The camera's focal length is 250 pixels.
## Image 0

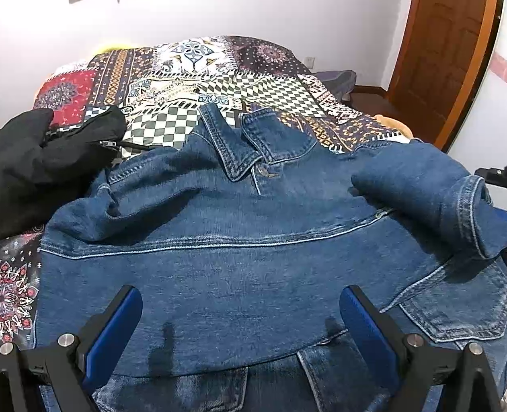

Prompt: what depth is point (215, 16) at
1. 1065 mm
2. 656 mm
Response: 1.

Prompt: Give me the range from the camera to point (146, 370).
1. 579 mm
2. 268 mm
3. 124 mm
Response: 3.

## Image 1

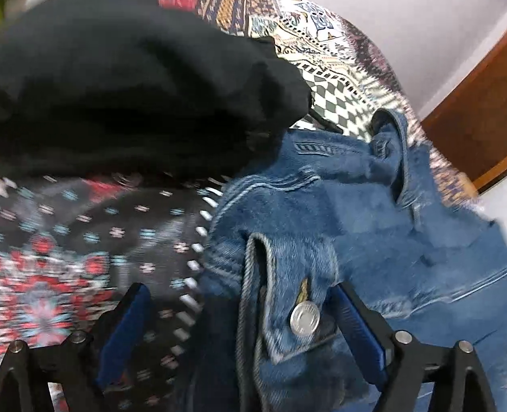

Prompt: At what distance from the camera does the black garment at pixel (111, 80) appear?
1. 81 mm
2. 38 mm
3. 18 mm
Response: 1.

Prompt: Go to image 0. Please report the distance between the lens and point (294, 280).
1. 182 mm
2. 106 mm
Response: 1.

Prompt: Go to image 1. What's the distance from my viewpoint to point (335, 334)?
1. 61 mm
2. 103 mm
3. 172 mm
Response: 2.

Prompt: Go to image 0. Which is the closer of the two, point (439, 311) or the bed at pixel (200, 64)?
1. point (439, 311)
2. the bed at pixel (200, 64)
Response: 1.

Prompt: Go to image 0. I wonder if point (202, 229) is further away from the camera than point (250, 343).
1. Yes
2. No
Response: 1.

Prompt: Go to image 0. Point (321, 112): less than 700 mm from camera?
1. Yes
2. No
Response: 1.

